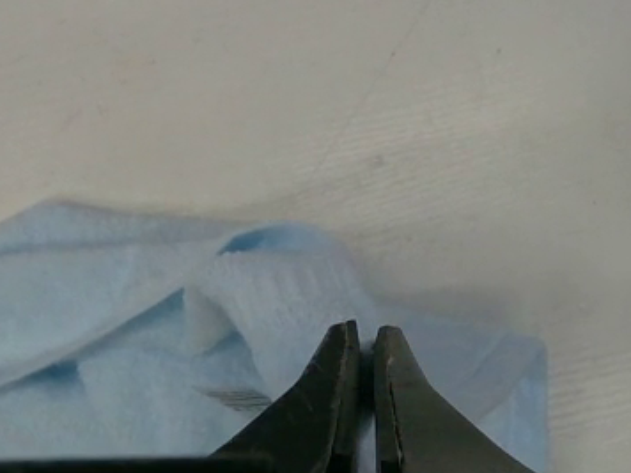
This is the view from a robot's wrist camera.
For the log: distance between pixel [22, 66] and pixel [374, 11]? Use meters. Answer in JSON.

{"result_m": 0.171}

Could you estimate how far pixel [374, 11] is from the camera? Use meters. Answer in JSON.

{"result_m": 0.325}

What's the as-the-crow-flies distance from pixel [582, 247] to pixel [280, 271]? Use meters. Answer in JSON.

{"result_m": 0.138}

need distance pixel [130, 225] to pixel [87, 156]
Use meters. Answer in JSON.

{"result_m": 0.041}

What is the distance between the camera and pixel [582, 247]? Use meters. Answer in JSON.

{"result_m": 0.308}

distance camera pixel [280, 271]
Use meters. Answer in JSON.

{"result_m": 0.279}

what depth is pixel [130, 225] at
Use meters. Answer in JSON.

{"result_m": 0.332}

